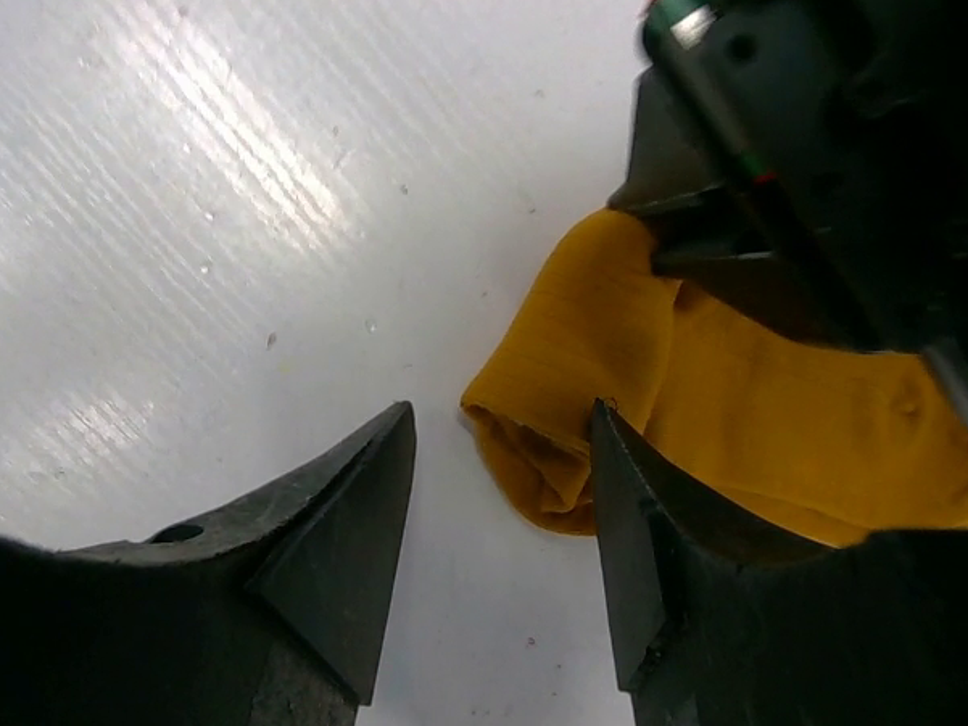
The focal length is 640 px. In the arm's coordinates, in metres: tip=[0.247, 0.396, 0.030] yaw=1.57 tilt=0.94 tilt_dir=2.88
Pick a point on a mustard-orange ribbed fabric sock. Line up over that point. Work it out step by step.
Mustard-orange ribbed fabric sock: at (839, 446)
Going straight down, the gripper lands at: (494, 416)
Error right in the image ~ 0.118 m
Error up in the image ~ -0.014 m
Image right, in the arm's axes = (cos(yaw), sin(yaw)) = (cos(1.57), sin(1.57)) = (0.001, 1.000)
Image up, in the arm's axes = (-sin(yaw), cos(yaw)) = (-1.000, 0.001)
Move = error right * image right + error up * image up = 0.118 * (0.001, 1.000) + (-0.014) * (-1.000, 0.001) = (0.014, 0.118) m
Goal = tip + move = (0.247, 0.396) + (0.014, 0.118) = (0.261, 0.514) m
Distance to move = sqrt(0.014**2 + 0.118**2) = 0.119 m
Lined up to begin with (within 0.02 m)? 0.119 >= 0.02, so no
